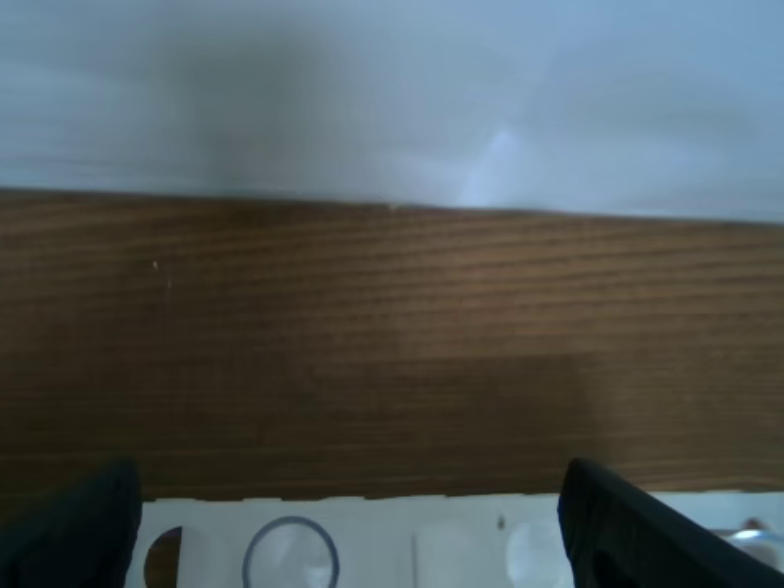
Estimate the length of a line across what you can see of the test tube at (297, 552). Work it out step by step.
True size ≈ 3.4 cm
Endpoints: (247, 552), (337, 552)
Size in the image = 337 − 247 = 90 px
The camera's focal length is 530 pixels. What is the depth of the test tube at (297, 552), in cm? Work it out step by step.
Distance = focal length × true size / size in the image = 530 × 3.4 / 90 = 20.0 cm
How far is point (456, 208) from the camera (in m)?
0.275
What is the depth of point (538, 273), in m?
0.265
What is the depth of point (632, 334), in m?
0.258
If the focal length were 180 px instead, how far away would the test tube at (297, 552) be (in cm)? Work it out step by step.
Distance = focal length × true size / size in the image = 180 × 3.4 / 90 = 6.8 cm
